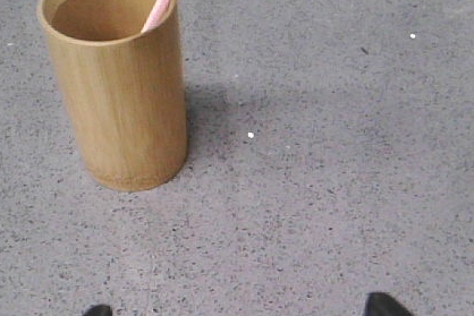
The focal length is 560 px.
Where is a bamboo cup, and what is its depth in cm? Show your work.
Position in the image: (119, 74)
Edges: (63, 94), (180, 59)
Size in pixels = sqrt((180 - 63)^2 + (94 - 59)^2) = 122 px
True size: about 7.4 cm
Distance = focal length * true size / size in pixels = 560 * 7.4 / 122 = 34.0 cm
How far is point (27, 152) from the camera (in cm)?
42.4
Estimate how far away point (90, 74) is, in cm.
31.4
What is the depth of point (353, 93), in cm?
47.9
